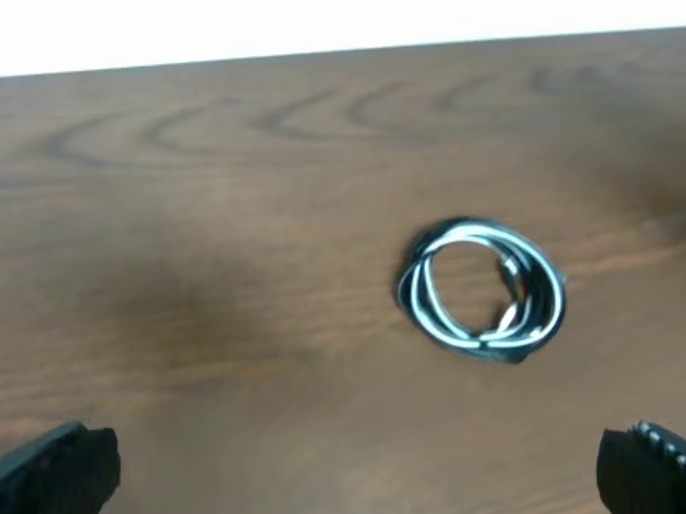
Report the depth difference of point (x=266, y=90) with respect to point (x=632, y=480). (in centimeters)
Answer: by 47.7 cm
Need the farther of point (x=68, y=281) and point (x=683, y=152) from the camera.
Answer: Point (x=683, y=152) is further away.
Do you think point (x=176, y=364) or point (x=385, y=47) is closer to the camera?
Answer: Point (x=176, y=364) is closer.
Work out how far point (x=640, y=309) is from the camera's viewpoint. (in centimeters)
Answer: 48.4 cm.
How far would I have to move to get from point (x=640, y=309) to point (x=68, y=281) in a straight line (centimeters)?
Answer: Approximately 49.0 cm.
